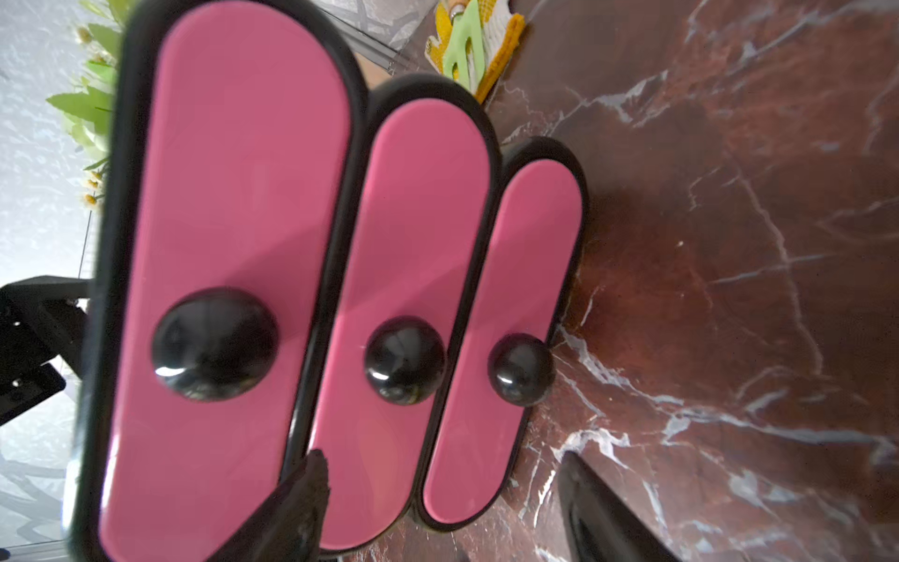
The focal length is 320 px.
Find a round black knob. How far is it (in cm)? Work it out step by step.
Location: (404, 359)
Edge pixels: (364, 361), (444, 361)
Size in pixels = 444 - 364 = 80 px
Physical size ~ 3.0 cm
Depth = focal length * physical size / size in pixels = 320 * 3.0 / 80 = 12.0 cm
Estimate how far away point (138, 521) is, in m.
0.103
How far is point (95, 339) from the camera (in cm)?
9.0
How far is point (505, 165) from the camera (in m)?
0.135
